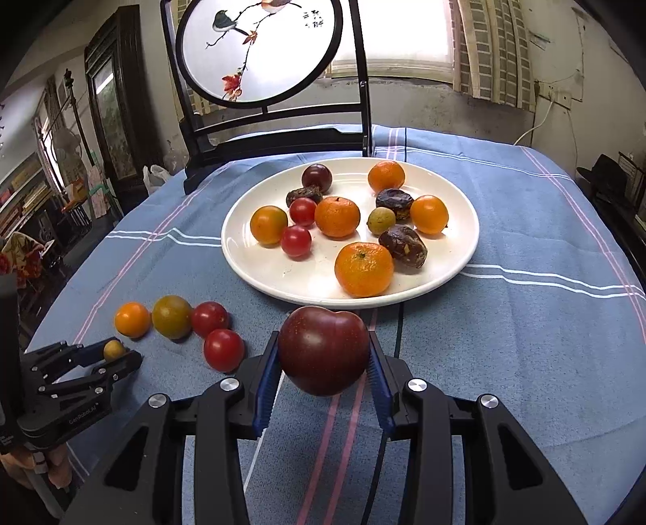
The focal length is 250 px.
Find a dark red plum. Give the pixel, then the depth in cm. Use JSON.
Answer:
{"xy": [324, 349], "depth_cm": 9.5}

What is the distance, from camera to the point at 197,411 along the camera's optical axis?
0.065 m

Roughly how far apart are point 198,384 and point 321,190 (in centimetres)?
25.2

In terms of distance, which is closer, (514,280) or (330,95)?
(514,280)

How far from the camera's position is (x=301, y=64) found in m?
0.283

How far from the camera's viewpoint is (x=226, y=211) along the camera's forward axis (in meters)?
0.329

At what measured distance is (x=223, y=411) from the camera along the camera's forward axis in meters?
0.062

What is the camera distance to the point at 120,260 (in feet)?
0.944

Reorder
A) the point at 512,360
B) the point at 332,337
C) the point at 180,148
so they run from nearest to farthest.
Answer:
the point at 332,337 → the point at 512,360 → the point at 180,148

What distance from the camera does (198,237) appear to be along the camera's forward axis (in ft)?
0.960

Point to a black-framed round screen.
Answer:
(258,53)

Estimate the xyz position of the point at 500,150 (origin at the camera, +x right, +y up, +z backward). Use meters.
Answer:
(0.403, 0.283, -0.408)

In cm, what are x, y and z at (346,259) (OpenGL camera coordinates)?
(1.6, 1.1, -17.6)

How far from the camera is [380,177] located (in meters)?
0.269

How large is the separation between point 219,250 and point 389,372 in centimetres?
24.0

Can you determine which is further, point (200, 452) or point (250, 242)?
point (250, 242)

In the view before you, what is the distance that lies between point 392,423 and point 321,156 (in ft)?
1.516

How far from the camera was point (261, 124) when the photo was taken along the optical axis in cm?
103.7

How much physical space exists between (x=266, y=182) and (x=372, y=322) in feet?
0.740
